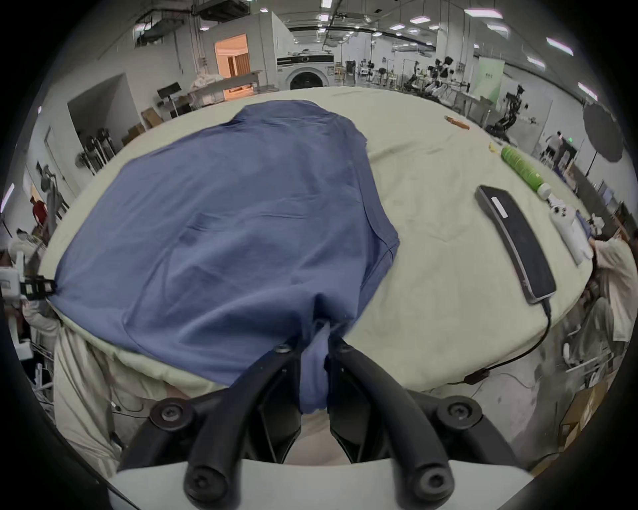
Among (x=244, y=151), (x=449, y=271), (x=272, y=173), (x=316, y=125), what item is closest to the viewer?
(x=449, y=271)

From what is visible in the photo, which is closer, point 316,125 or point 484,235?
point 484,235

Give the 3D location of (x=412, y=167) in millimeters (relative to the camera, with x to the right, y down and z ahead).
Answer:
(122, -116, 211)

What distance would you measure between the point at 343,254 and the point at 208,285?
0.403ft

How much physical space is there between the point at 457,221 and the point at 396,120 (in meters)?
0.339

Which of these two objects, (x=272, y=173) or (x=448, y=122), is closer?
(x=272, y=173)

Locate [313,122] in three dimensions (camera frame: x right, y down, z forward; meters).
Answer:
(-0.010, -0.255, 0.304)

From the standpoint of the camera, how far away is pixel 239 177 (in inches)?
8.39

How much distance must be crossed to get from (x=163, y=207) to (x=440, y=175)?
1.250 feet

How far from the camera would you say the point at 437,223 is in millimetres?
159

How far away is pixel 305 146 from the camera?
246mm

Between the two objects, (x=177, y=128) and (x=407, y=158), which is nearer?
(x=407, y=158)

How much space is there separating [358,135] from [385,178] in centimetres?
11.1

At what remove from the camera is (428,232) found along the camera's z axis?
0.513ft

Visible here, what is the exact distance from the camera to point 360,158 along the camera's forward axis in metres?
0.213

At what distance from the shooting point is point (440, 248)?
14.9 centimetres

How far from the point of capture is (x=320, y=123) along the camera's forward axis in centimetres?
29.8

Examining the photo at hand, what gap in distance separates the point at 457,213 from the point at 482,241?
0.040m

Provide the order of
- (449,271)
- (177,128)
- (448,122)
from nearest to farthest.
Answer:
(449,271) < (448,122) < (177,128)

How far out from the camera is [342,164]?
211 millimetres

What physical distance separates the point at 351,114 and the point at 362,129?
123 millimetres

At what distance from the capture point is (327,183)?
19.5cm

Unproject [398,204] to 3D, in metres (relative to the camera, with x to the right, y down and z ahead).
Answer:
(0.079, -0.051, 0.173)
